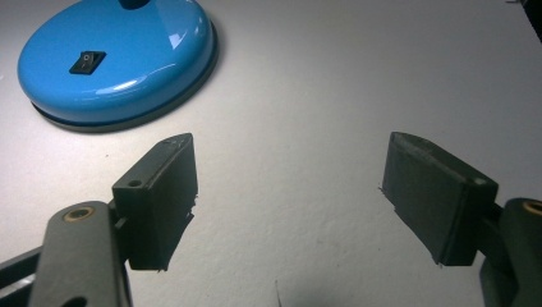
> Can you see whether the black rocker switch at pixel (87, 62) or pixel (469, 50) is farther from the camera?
pixel (469, 50)
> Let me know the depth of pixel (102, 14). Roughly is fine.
Maybe 21 centimeters.
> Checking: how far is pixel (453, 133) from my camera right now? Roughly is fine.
17 centimeters, roughly.
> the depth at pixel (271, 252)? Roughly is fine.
Its depth is about 14 centimeters.
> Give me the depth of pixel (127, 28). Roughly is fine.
20 centimeters or so.
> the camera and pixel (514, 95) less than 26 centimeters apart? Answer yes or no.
yes
